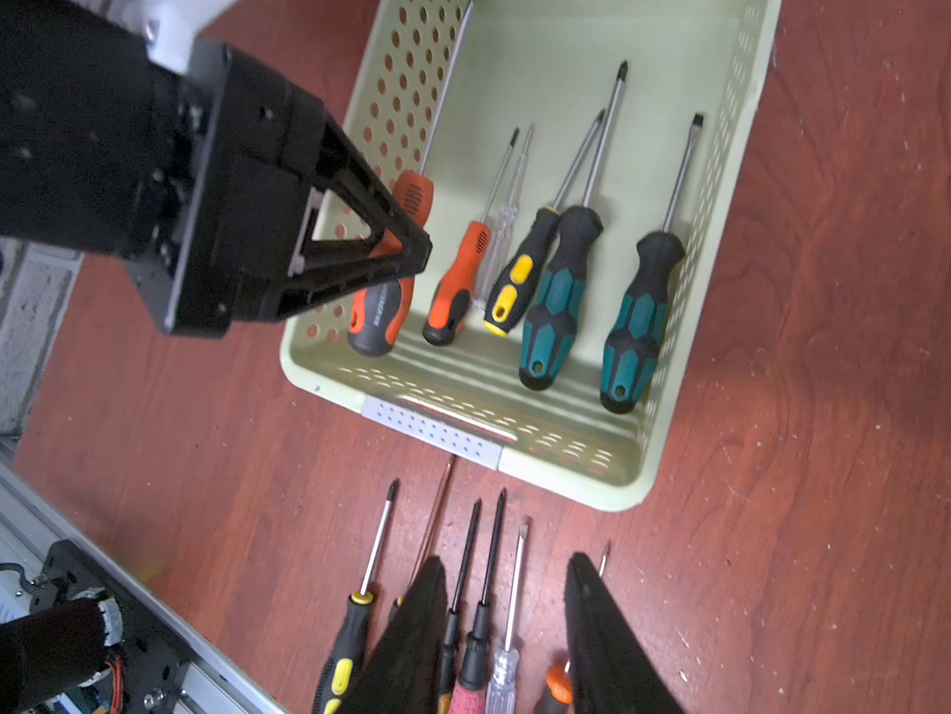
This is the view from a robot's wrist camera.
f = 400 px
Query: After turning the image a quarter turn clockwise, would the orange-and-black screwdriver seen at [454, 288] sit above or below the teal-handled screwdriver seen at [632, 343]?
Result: above
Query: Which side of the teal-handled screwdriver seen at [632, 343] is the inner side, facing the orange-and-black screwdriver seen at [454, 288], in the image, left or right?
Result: left
